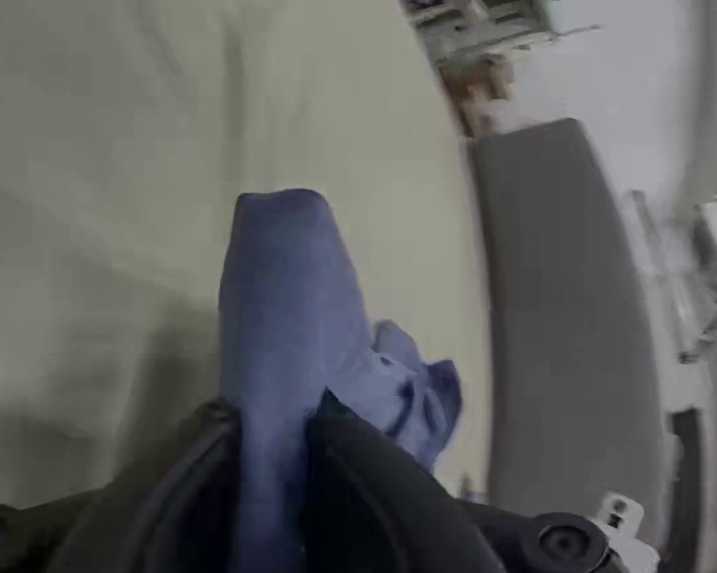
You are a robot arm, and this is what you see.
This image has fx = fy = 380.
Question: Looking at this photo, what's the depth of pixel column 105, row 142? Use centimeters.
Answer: Around 14.6 cm

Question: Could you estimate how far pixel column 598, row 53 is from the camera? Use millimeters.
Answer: Around 5280 mm

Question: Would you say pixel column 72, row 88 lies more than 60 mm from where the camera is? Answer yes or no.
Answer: Yes

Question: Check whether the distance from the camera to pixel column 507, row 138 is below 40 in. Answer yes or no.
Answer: No

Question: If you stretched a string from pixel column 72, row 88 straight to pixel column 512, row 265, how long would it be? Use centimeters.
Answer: Around 121.2 cm

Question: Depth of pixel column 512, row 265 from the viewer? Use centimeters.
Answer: Around 116.4 cm

